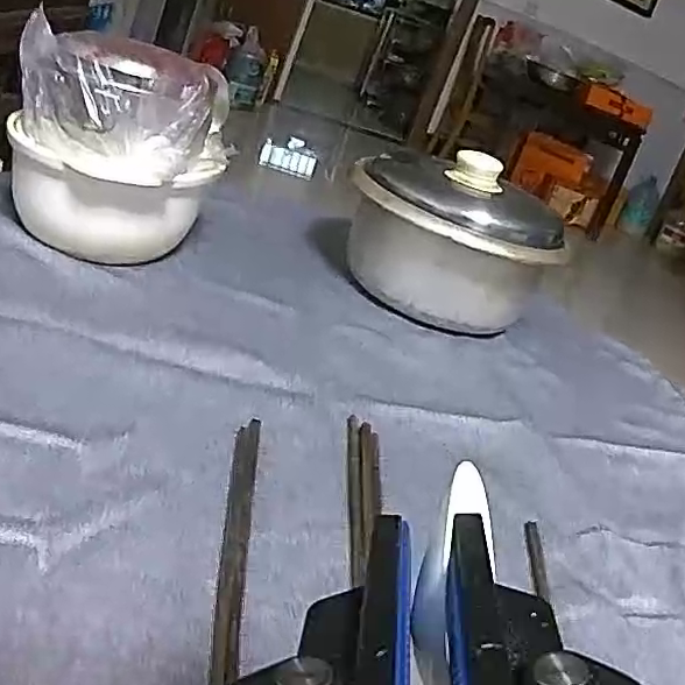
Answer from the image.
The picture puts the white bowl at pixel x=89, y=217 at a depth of 47 centimeters.
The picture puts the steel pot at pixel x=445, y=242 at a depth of 57 centimeters.
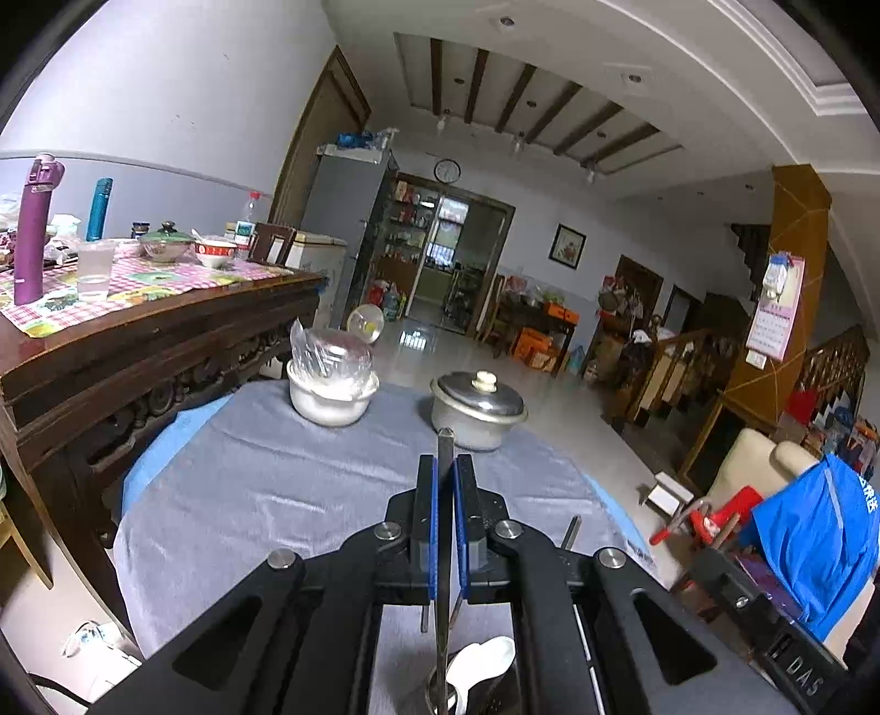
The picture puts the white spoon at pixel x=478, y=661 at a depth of 17 centimeters.
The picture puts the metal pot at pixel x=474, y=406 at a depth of 65 centimeters.
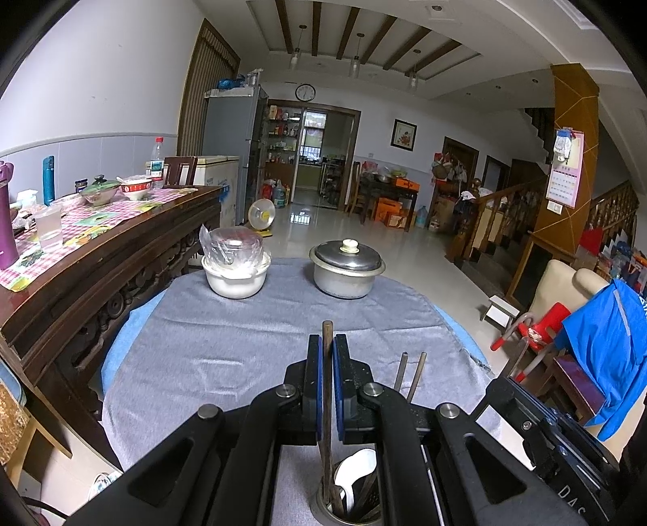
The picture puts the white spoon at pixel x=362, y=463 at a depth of 19 centimeters.
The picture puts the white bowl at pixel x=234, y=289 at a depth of 57 centimeters.
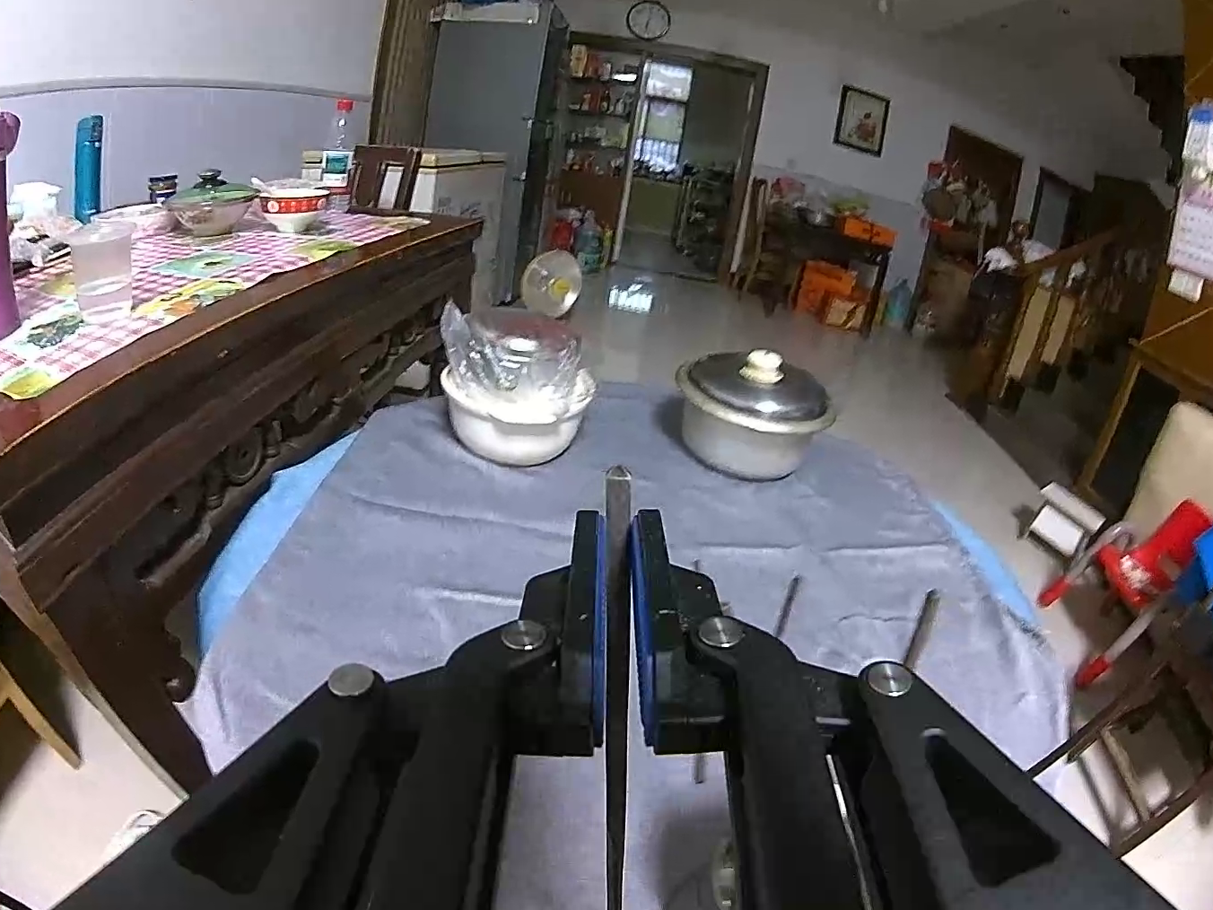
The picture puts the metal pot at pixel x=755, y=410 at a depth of 64 centimeters.
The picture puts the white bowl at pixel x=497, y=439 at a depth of 60 centimeters.
